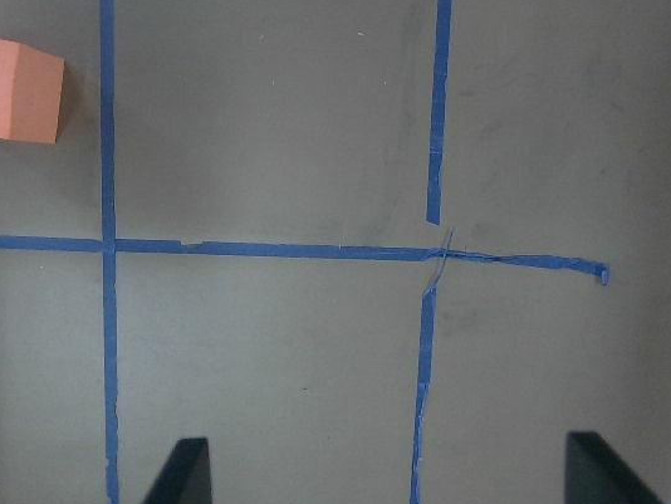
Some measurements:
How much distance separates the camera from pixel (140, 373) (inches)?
~18.0 in
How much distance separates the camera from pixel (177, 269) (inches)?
~17.5 in
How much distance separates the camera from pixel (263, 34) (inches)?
~16.3 in
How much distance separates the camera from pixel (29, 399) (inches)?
~18.2 in
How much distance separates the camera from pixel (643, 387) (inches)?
~17.9 in
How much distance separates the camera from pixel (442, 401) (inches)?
~18.0 in
